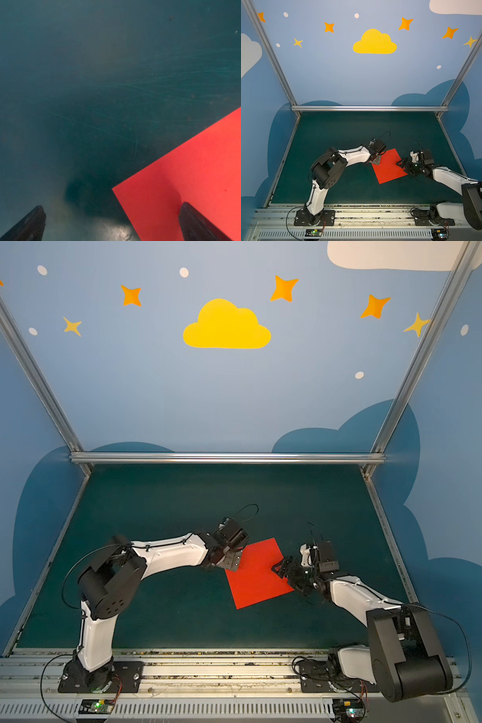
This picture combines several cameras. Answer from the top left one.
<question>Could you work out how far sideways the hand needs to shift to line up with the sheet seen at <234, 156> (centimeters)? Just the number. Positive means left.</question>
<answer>-8.4</answer>
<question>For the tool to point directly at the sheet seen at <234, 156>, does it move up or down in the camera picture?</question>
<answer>up</answer>
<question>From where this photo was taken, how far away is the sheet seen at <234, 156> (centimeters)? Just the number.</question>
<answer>9.1</answer>
